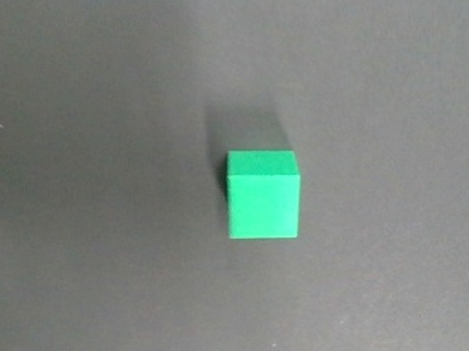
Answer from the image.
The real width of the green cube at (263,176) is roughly 3.5 cm.
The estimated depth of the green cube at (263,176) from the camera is 26.9 cm.
